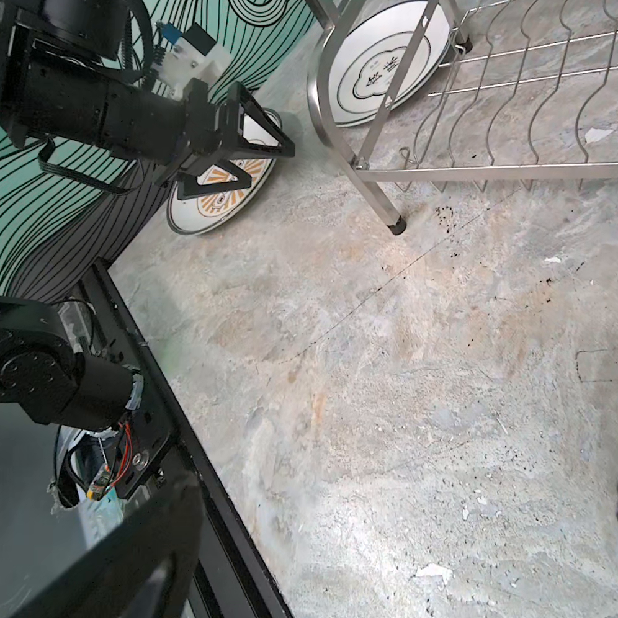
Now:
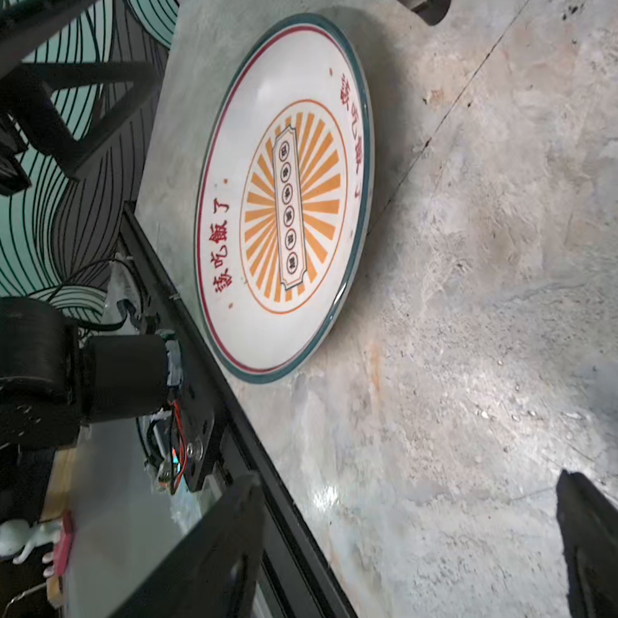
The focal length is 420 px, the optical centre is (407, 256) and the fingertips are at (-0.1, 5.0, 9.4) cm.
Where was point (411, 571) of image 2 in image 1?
[315, 524]
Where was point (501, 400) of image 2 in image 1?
[390, 421]
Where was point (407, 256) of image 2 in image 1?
[354, 343]
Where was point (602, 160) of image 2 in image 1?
[454, 318]
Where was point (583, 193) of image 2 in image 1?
[445, 330]
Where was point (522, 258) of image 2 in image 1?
[413, 353]
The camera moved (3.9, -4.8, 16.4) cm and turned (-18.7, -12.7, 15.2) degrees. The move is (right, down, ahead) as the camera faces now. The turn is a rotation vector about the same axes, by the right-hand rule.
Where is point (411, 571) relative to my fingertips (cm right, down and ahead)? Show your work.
In image 1: (315, 524)
Lens distortion: small
With the camera's turn undone = (315, 524) rotated by (18.7, 12.7, -15.2) degrees = (461, 360)
Disparity in y = 360 - 571 = -211 px
Pixels from centre = 360 - 256 = 104 px
Depth = (focal length * move down - pixels from centre * move ahead) / disparity = (420 * (-4.8) - 104 * 16.4) / (-211) = (-2016 - 1705.6) / (-211) = -3721.6 / (-211) = 17.6 cm
Right of the camera ≈ 0.2 cm
Down from the camera ≈ 12.3 cm
Offset = (right, down, depth) - fingertips = (0.2, 12.3, 17.6) - (-0.1, 5.0, 9.4) = (0.3, 7.3, 8.2) cm
Between the fingers? no
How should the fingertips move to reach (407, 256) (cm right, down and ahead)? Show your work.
In image 1: (354, 343)
Lens distortion: small, but non-square pixels can throw off triangulation
Depth ≈ 19.2 cm
Right of the camera = (x - centre x) * depth / focal length = (407 - 407) * 19.2 / 420 = 0.0 cm
Down from the camera = (y - centre y) * depth / focal length = (256 - 256) * 19.2 / 420 = 0.0 cm
Offset = (right, down, depth) - fingertips = (0.0, 0.0, 19.2) - (-0.1, 5.0, 9.4) = (0.1, -5.0, 9.8) cm
Between the fingers? no
